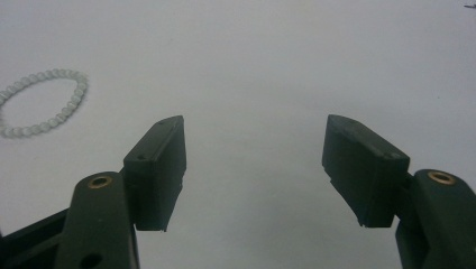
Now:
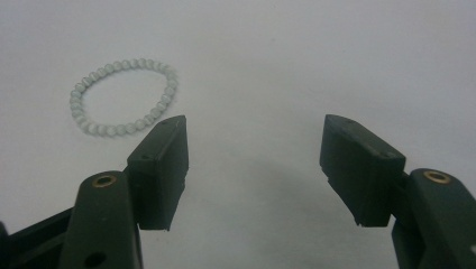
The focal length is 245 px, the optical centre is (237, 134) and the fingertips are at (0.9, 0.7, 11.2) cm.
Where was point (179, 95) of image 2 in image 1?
[89, 95]
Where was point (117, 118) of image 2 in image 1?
[32, 120]
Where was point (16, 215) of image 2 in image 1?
out of view
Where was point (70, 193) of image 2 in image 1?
out of view
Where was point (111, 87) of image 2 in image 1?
[28, 97]
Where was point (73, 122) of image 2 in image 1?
out of view
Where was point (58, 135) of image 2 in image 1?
out of view
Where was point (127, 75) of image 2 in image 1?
[43, 85]
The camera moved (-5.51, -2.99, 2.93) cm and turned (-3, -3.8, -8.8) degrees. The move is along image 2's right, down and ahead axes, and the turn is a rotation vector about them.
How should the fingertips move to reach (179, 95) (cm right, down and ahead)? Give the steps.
Match in image 1: (89, 95)
Lens distortion: small
Without the rotation = (89, 95) rotated by (3, 3.8, 8.8) degrees = (117, 63)
Shift in x = 117 − 179 = -62 px
Pixels from centre = 117 − 237 = -120 px
Depth = (focal length × move right − pixels from centre × move ahead) ÷ shift = (245 × (-5.51) − (-120) × 2.93) ÷ (-62) = (-1349.95 − (-351.6)) ÷ (-62) = -998.35 ÷ (-62) = 16.1 cm
Right of the camera = (x − centre x) × depth ÷ focal length = (179 − 237) × 16.1 ÷ 245 = -3.8 cm
Down from the camera = (y − centre y) × depth ÷ focal length = (95 − 134) × 16.1 ÷ 245 = -2.6 cm
Offset = (right, down, depth) − fingertips = (-3.8, -2.6, 16.1) − (0.9, 0.7, 11.2) = (-4.7, -3.3, 4.9) cm
Between the fingers? no
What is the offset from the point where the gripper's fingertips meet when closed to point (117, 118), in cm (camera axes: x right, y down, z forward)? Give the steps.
Match in image 1: (32, 120)
Lens distortion: small
Without the rotation = (32, 120) rotated by (3, 3.8, 8.8) degrees = (62, 79)
Shift in x = 62 − 117 = -55 px
Pixels from centre = 62 − 237 = -175 px
Depth = (focal length × move right − pixels from centre × move ahead) ÷ shift = (245 × (-5.51) − (-175) × 2.93) ÷ (-55) = (-1349.95 − (-512.75)) ÷ (-55) = -837.2 ÷ (-55) = 15.2 cm
Right of the camera = (x − centre x) × depth ÷ focal length = (117 − 237) × 15.2 ÷ 245 = -7.4 cm
Down from the camera = (y − centre y) × depth ÷ focal length = (118 − 134) × 15.2 ÷ 245 = -1.0 cm
Offset = (right, down, depth) − fingertips = (-7.4, -1.0, 15.2) − (0.9, 0.7, 11.2) = (-8.3, -1.7, 4.0) cm
Between the fingers? no
